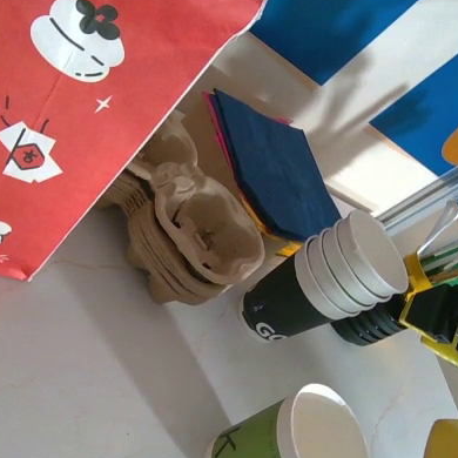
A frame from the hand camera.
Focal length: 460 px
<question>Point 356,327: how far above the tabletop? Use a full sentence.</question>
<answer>Measured up from the tabletop, point 356,327 is at 33 mm.</answer>
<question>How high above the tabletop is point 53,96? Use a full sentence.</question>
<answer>Relative to the tabletop, the height of point 53,96 is 169 mm.</answer>
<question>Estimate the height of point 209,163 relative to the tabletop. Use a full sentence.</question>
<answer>Relative to the tabletop, the height of point 209,163 is 46 mm.</answer>
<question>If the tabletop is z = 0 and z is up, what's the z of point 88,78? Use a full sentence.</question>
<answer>Point 88,78 is 186 mm above the tabletop.</answer>
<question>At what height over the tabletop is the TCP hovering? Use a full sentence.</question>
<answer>To bring its tips level with the tabletop, the hand must descend 237 mm.</answer>
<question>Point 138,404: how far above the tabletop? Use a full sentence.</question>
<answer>Measured up from the tabletop, point 138,404 is at 0 mm.</answer>
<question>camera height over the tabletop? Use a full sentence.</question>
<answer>The camera is 312 mm above the tabletop.</answer>
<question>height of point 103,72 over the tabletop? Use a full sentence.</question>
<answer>Measured up from the tabletop, point 103,72 is at 192 mm.</answer>
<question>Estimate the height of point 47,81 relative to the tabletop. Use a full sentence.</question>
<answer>Relative to the tabletop, the height of point 47,81 is 175 mm.</answer>
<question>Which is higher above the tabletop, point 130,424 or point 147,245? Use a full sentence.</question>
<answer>The one that's higher is point 147,245.</answer>
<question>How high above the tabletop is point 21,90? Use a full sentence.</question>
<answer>Point 21,90 is 164 mm above the tabletop.</answer>
